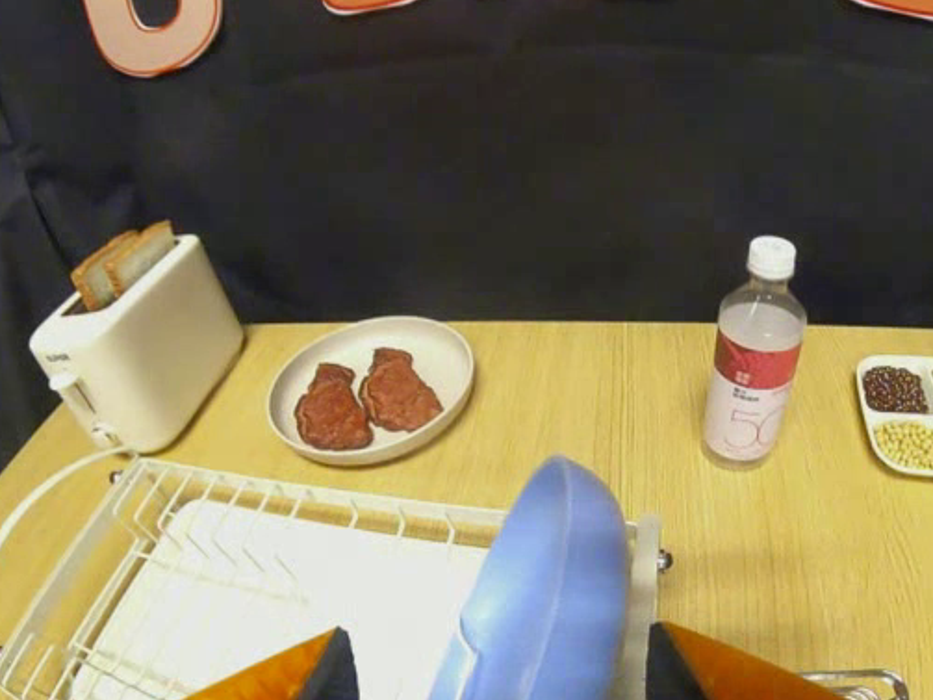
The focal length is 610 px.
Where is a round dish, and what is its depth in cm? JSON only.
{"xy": [431, 340], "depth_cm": 58.6}
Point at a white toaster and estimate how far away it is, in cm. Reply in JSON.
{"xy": [134, 359], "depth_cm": 47.0}
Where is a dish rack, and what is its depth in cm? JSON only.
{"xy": [217, 563], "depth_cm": 40.1}
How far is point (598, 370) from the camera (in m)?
0.53
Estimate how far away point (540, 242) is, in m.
0.63
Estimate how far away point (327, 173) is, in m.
0.63
